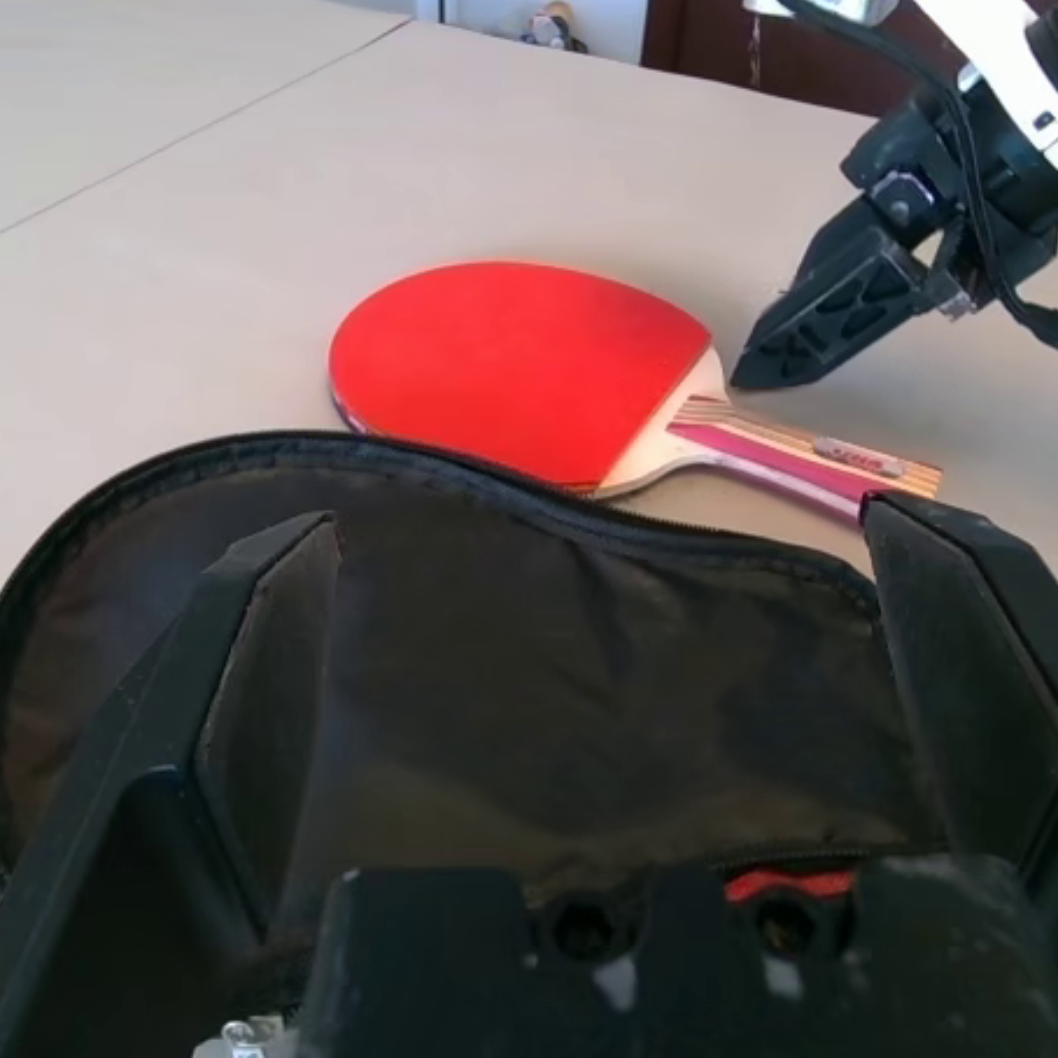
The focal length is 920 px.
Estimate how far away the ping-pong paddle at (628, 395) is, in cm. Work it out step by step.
Real size: about 25.4 cm
Edge pixels: (350, 316), (937, 484)
Size in the image = sqrt((937 - 350)^2 + (484 - 316)^2) = 611 px
Depth = focal length * real size / size in the image = 920 * 25.4 / 611 = 38.2 cm
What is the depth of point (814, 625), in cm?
30.2
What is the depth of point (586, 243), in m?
0.500
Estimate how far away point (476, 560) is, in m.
0.308
